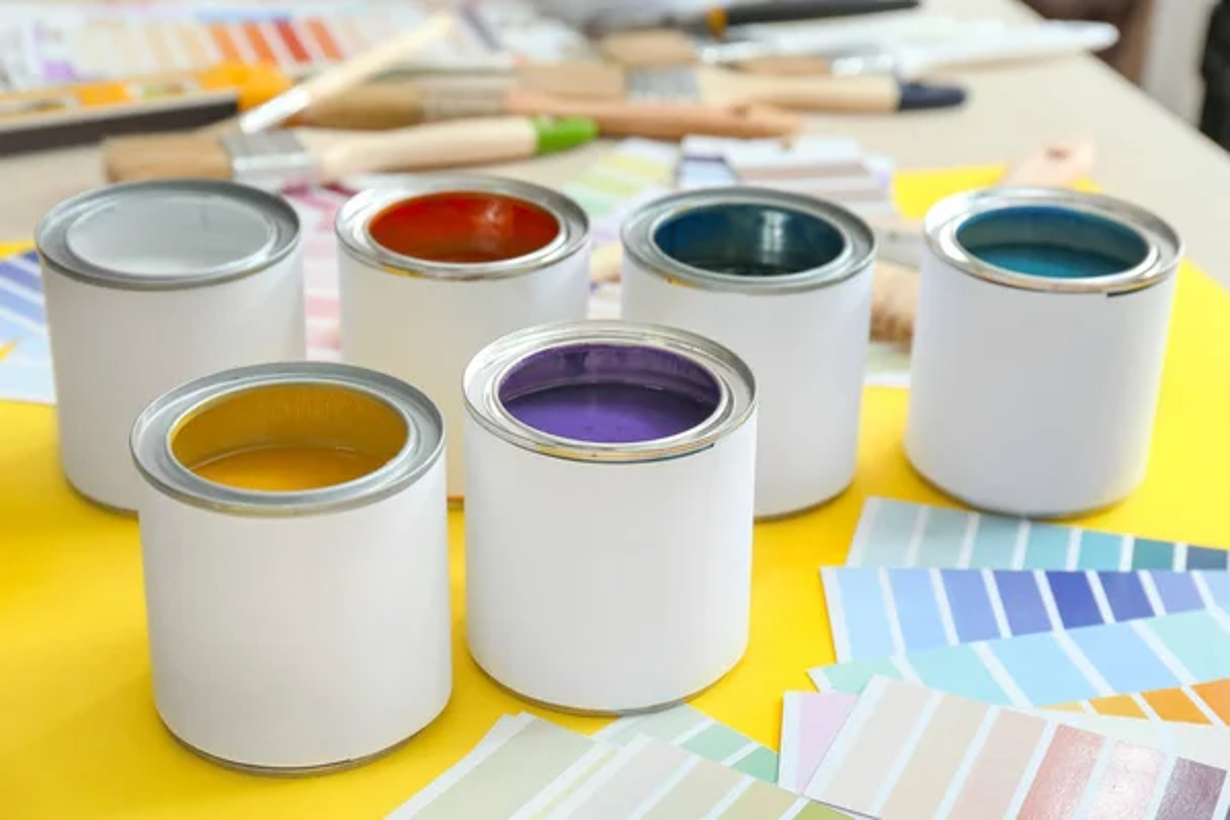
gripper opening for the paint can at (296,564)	0.085 m
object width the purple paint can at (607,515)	0.082 m
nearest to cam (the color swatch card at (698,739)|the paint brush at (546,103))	The color swatch card
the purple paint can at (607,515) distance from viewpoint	0.790 m
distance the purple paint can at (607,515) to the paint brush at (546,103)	0.458 m
